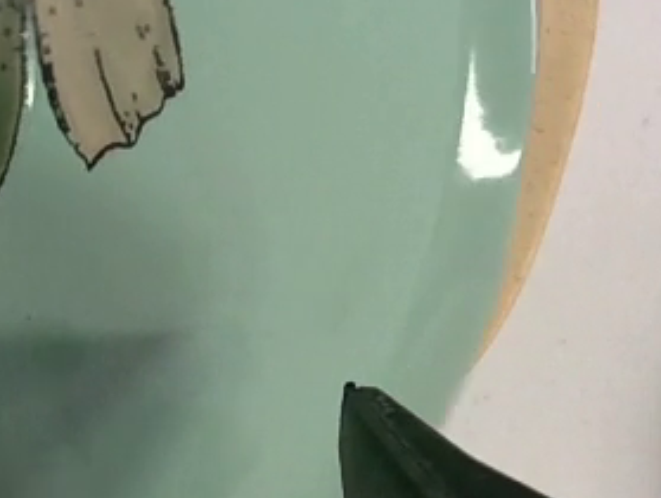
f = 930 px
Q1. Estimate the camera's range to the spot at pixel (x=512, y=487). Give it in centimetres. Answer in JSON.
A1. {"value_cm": 10.3}

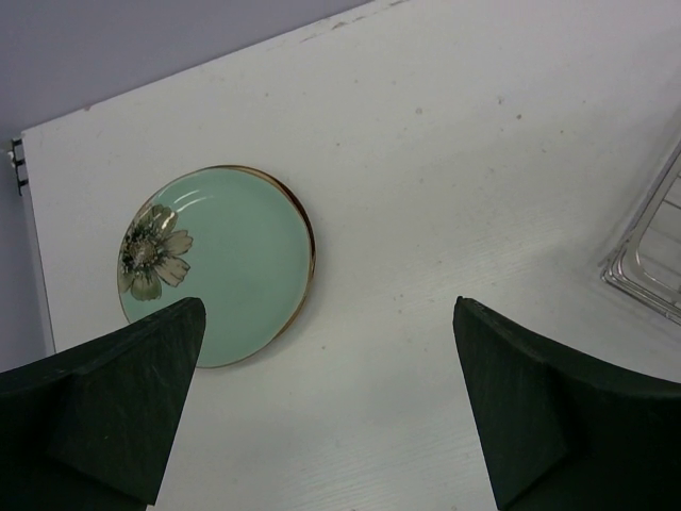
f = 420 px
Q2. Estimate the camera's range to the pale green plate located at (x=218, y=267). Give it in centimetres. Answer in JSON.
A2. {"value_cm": 42.6}

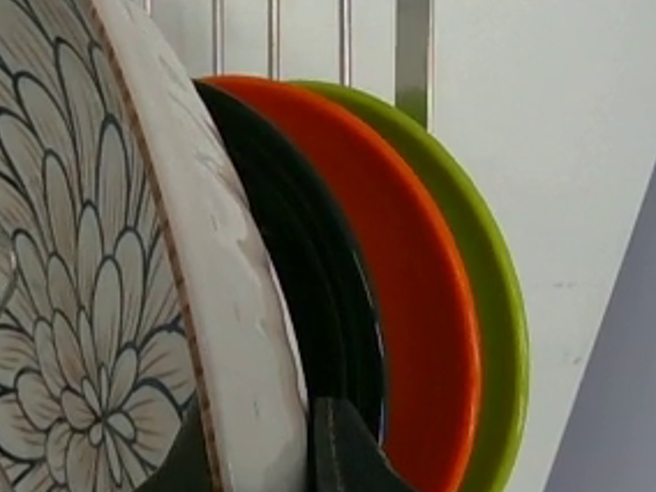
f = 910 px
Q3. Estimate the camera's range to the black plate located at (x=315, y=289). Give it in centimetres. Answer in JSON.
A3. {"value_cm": 19.3}

